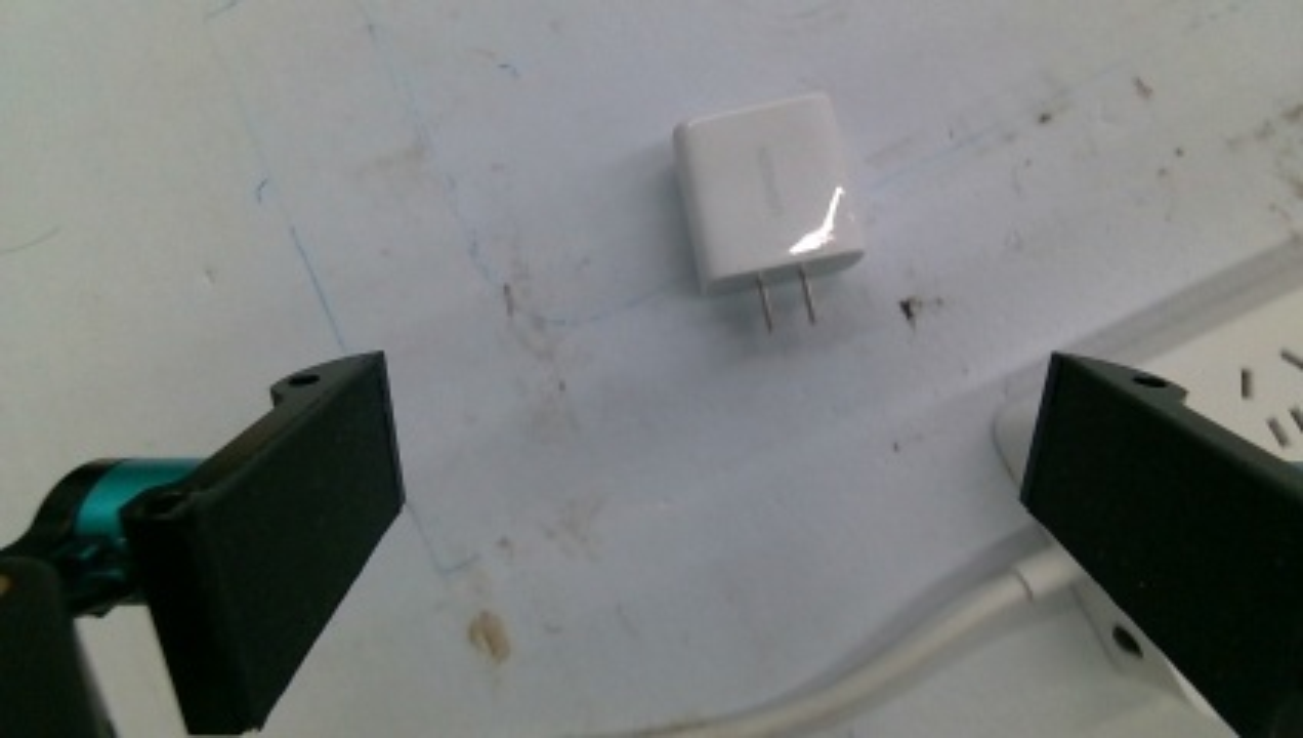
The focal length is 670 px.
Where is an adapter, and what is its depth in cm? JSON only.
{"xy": [769, 192], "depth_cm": 19.0}
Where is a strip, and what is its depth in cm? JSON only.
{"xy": [1230, 361], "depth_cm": 17.3}
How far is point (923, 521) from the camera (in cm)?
20.1
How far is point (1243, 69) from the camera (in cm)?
21.0
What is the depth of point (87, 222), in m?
0.228
